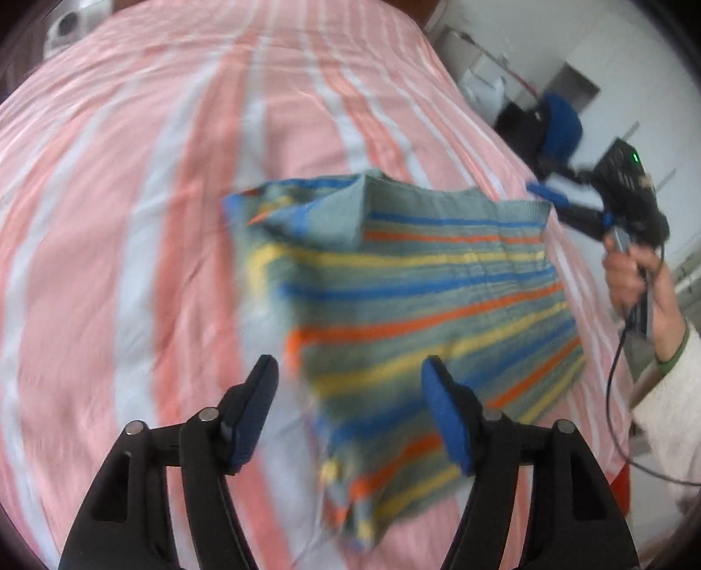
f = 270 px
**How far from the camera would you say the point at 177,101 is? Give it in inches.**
The depth is 8.2 in.

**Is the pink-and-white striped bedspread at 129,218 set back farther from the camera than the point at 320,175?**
no

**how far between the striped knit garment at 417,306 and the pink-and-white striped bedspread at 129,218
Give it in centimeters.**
23.1 cm or so.

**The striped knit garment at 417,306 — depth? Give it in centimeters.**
It's 19.9 cm away.

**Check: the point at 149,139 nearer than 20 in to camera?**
yes

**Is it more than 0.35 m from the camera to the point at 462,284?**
no

